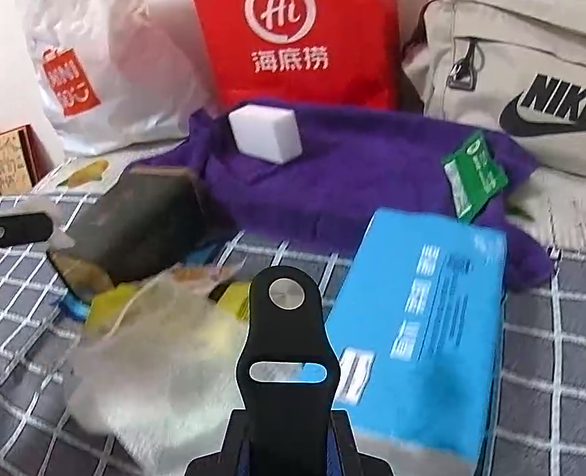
From this vantage point, how far off is point <155, 433>? I need it in cm. Return JSON. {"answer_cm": 17.3}
From this vantage point, how far off is point <539, 440>? I need it in cm. Return JSON. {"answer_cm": 18.4}
From this vantage point, how far off is point <30, 131>? I need it in cm. Return JSON. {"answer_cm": 82.5}
From this vantage point, how far off is point <131, 304>? I need it in cm. Return JSON. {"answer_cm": 22.1}
From this vantage point, how far off is point <416, 62>? I need it in cm. Return JSON. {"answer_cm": 46.2}
From this vantage point, how far off is point <491, 328>? I need it in cm. Return JSON. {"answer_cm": 18.5}
